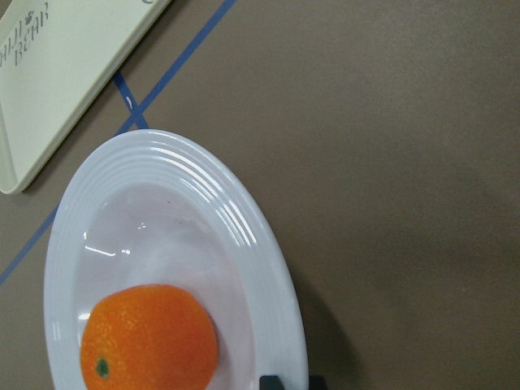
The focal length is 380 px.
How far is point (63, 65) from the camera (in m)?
0.401
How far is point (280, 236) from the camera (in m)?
0.222
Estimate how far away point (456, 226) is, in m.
0.173
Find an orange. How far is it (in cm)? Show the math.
Position in the image: (149, 339)
Edges: (83, 337), (215, 337)
Size in pixels = 215 - 83 = 132 px
Physical size ≈ 6.5 cm
Depth = focal length · physical size / size in pixels = 380 · 6.5 / 132 = 18.7 cm
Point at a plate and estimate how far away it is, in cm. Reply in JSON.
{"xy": [154, 211], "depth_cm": 20.9}
